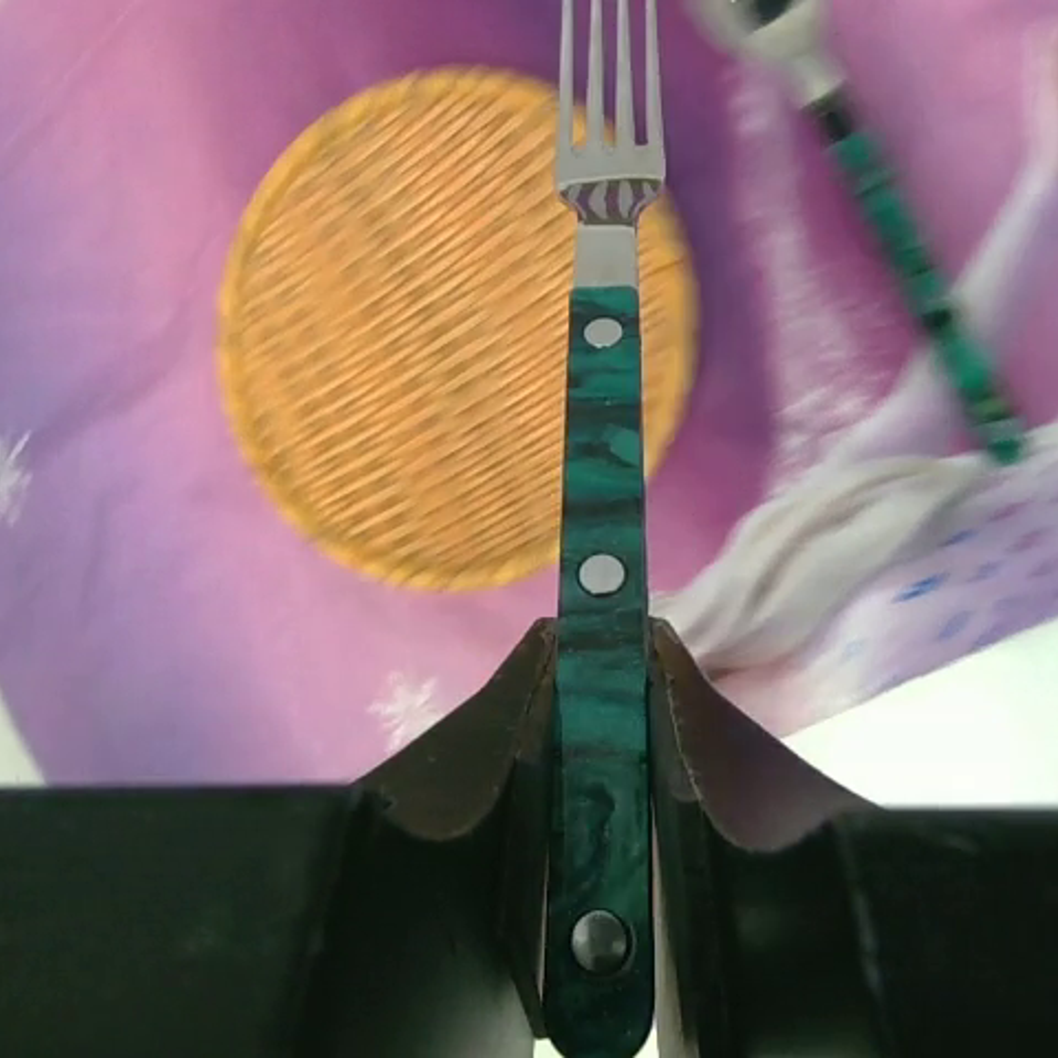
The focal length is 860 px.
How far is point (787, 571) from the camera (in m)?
0.293
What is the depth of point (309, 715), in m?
0.348
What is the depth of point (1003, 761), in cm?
28.4
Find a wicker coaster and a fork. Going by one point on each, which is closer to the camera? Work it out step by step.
Wicker coaster: pixel (397, 281), depth ≈ 31.6 cm
Fork: pixel (598, 959), depth ≈ 9.2 cm
Compare the depths: 9.2 < 31.6
Answer: fork
